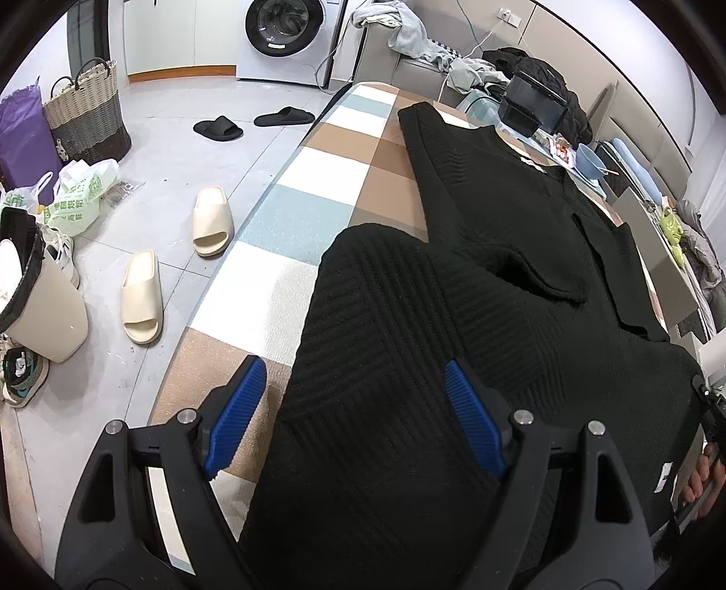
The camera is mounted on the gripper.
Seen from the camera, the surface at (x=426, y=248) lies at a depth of 150 mm.
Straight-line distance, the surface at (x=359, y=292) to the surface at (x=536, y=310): 130 mm.
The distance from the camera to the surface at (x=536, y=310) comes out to 166 mm.
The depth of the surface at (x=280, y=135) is 1246 mm.
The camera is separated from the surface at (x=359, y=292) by 138 mm.
